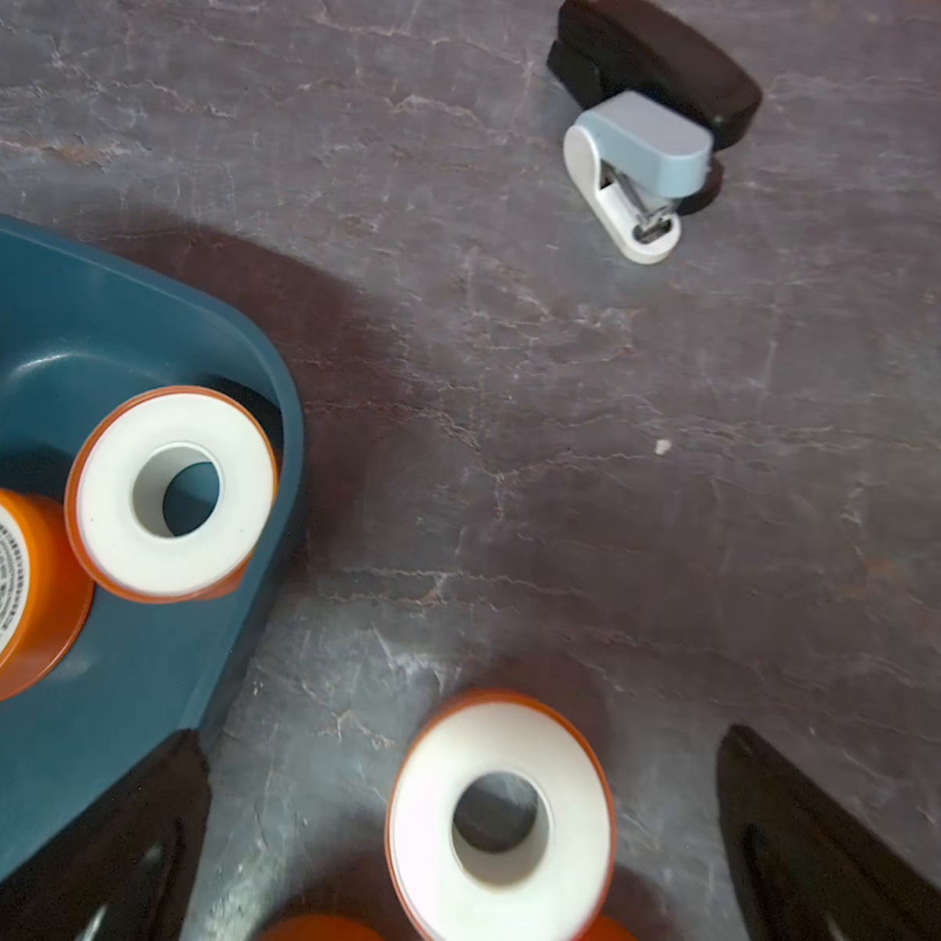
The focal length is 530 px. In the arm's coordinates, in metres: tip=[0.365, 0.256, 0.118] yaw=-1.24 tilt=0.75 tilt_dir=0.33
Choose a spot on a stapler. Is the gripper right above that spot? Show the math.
Stapler: pixel (628, 47)
Spot straight below the gripper: (455, 702)
Gap right in the image ≈ 0.070 m
Gap up in the image ≈ 0.240 m
Image right, in the arm's axes = (cos(yaw), sin(yaw)) = (cos(-1.24), sin(-1.24)) = (0.325, -0.946)
Image up, in the arm's axes = (-sin(yaw), cos(yaw)) = (0.946, 0.325)
Move = gap right × image right + gap up × image up = 0.070 × (0.325, -0.946) + 0.240 × (0.946, 0.325) = (0.250, 0.012) m
Target = tip + move = (0.365, 0.256) + (0.250, 0.012) = (0.615, 0.268) m
Length of the move = √(0.250² + 0.012²) = 0.250 m
Lined up (within 0.02 m)? 0.250 ≥ 0.02, so no
